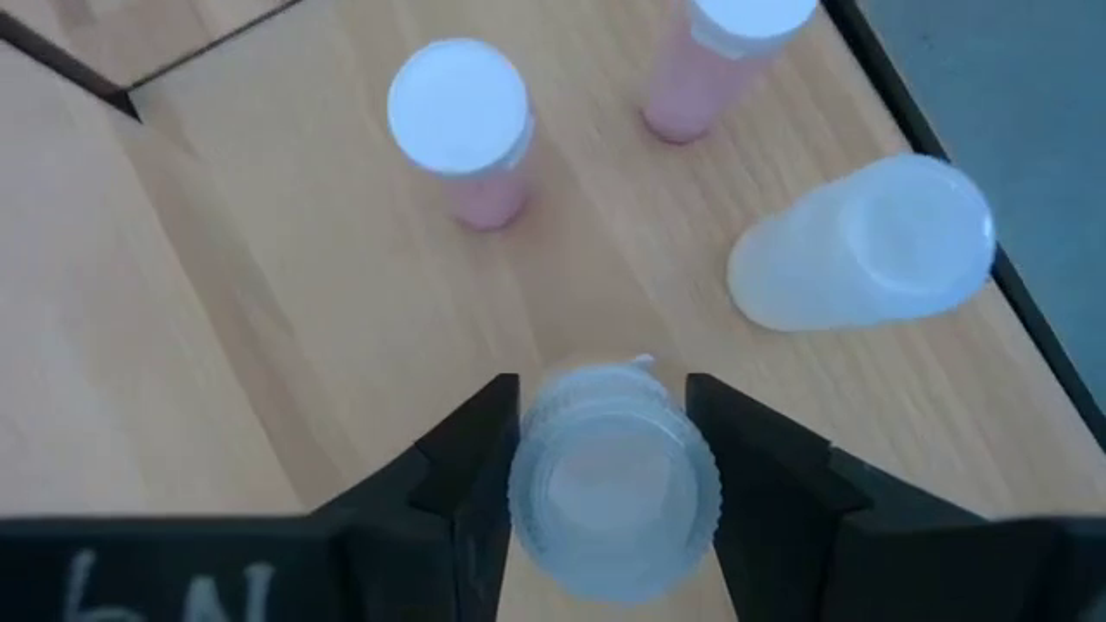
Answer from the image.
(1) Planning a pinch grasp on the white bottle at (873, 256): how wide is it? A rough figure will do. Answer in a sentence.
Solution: The real-world width of the white bottle at (873, 256) is close to 3 centimeters.
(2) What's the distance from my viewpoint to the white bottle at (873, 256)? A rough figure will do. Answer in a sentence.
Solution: The range from the camera to the white bottle at (873, 256) is 11 centimeters.
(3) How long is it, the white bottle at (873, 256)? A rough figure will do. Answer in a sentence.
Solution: The object referred to as the white bottle at (873, 256) is roughly 6 centimeters long.
